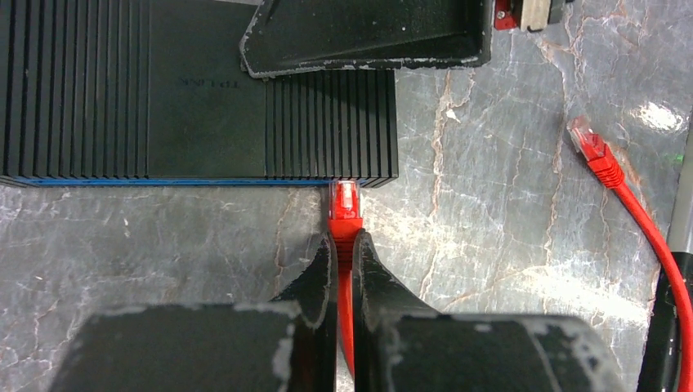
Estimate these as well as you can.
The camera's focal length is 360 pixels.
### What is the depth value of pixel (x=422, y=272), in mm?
About 166 millimetres

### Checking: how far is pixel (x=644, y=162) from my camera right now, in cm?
About 20.6 centimetres

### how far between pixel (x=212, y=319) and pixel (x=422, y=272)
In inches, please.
About 5.6 inches

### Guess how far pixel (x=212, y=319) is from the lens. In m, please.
About 0.033 metres

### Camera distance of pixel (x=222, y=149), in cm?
About 12.7 centimetres

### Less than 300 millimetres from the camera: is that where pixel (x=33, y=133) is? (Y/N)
Y

